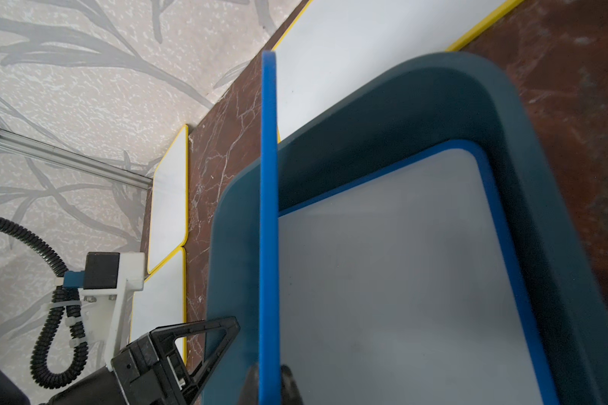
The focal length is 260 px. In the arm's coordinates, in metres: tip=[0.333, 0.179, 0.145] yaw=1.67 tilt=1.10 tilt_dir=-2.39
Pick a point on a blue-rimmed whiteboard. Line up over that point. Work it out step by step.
Blue-rimmed whiteboard: pixel (413, 352)
Going straight down, the gripper lands at: (409, 353)
Offset right in the image ~ 0.003 m
Offset up in the image ~ 0.001 m
Image right, in the arm's axes = (cos(yaw), sin(yaw)) = (cos(1.67), sin(1.67)) = (-0.099, 0.995)
Image up, in the arm's axes = (-sin(yaw), cos(yaw)) = (-0.995, -0.099)
Move = offset right * image right + offset up * image up = 0.003 * (-0.099, 0.995) + 0.001 * (-0.995, -0.099) = (-0.001, 0.003) m
Goal = tip + move = (0.333, 0.179) + (-0.001, 0.003) = (0.332, 0.182) m
Length of the move = sqrt((-0.001)**2 + 0.003**2) = 0.003 m
Already lined up (within 0.02 m)? 0.003 < 0.02, so yes
